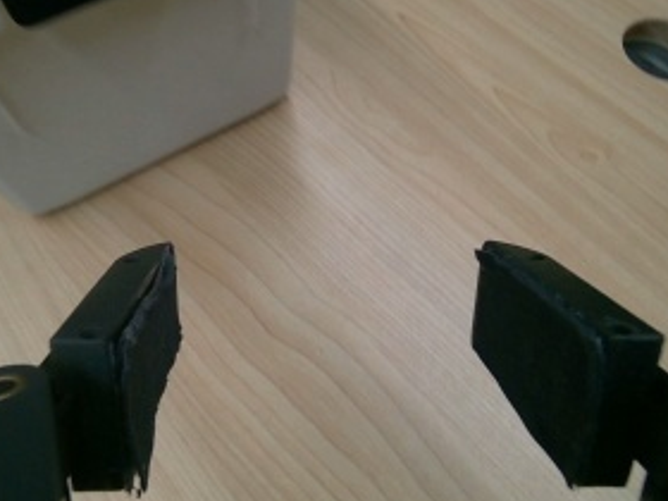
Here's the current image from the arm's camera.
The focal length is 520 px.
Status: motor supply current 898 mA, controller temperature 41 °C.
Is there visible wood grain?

Yes, there is.

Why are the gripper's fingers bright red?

The gripper's fingers aren't red; they are black.

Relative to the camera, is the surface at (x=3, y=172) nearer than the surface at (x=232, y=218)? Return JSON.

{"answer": true}

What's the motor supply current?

The motor supply current is 898 mA.

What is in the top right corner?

It's a round, dark hole or recess in the surface.

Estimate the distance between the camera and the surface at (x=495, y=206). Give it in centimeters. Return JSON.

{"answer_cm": 26.5}

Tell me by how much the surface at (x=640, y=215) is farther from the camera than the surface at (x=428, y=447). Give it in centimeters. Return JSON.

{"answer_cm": 5.1}

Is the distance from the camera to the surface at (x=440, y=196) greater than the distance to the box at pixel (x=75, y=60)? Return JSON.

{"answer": true}

